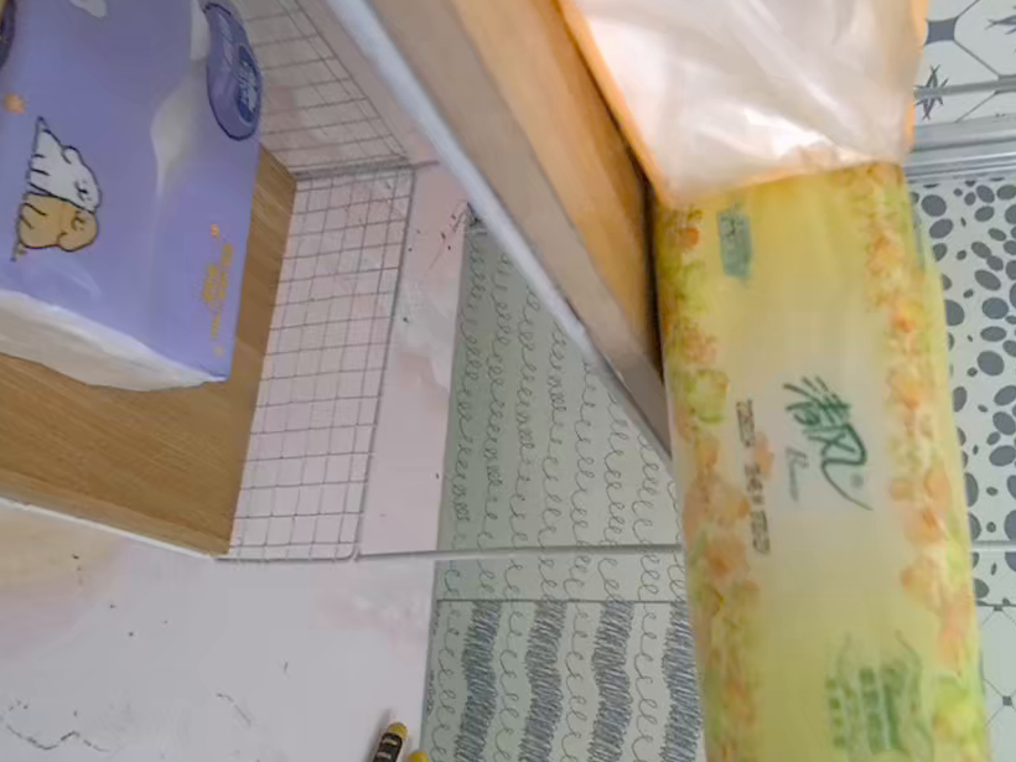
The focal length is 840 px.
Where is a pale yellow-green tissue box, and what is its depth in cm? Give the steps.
Position in the image: (803, 331)
Endpoints: (684, 533), (964, 504)
Size in the image = sqrt((964 - 684)^2 + (533 - 504)^2) = 281 px
Physical size ≈ 4.7 cm
Depth = focal length * physical size / size in the image = 840 * 4.7 / 281 = 14.0 cm
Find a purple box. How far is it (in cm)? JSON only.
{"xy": [76, 248], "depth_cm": 24.5}
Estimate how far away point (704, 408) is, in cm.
15.3
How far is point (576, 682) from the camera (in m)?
0.65
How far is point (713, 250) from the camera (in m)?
0.16
